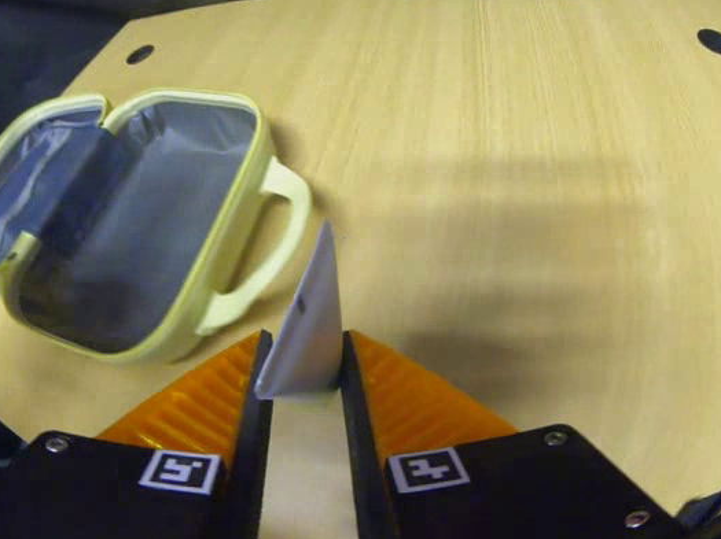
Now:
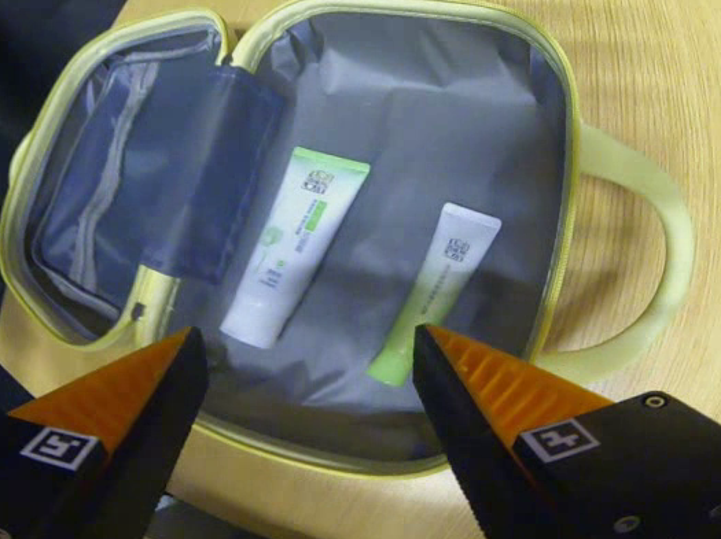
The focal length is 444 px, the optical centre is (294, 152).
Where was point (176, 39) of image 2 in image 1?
[83, 114]
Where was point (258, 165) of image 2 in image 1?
[108, 192]
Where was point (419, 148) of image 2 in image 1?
[198, 186]
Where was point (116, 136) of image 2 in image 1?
[34, 172]
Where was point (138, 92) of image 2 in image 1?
[54, 146]
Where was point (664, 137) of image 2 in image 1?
[375, 181]
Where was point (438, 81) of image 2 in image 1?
[221, 147]
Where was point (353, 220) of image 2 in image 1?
[148, 224]
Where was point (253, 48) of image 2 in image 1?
[116, 120]
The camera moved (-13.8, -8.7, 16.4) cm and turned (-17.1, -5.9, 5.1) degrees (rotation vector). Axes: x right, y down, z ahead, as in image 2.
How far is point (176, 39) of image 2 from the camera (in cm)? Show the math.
Same point in image 1: (83, 114)
Lens distortion: too large to triangulate
Depth ≈ 37.2 cm
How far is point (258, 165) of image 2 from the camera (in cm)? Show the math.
Same point in image 1: (108, 192)
Lens distortion: too large to triangulate
Depth ≈ 32.1 cm
